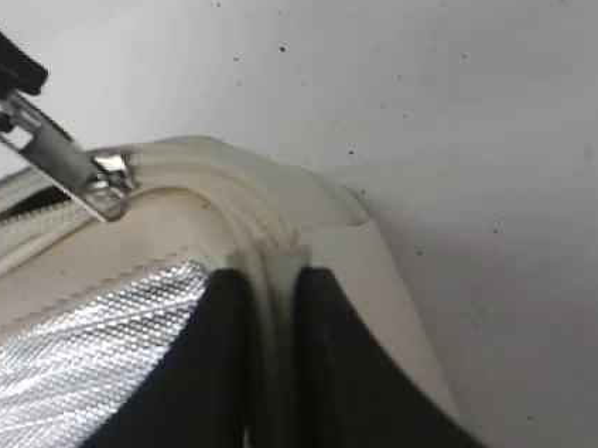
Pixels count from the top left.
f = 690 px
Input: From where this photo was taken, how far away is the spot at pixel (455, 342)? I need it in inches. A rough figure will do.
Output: Maybe 9 inches.
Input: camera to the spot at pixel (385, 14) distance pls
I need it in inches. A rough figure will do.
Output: 9 inches.
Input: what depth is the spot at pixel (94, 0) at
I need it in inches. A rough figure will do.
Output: Approximately 11 inches.
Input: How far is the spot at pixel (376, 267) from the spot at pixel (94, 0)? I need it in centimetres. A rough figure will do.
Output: approx 15 centimetres
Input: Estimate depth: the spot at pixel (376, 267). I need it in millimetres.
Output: Depth: 225 millimetres.
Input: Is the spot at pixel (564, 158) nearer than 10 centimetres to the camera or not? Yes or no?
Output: No
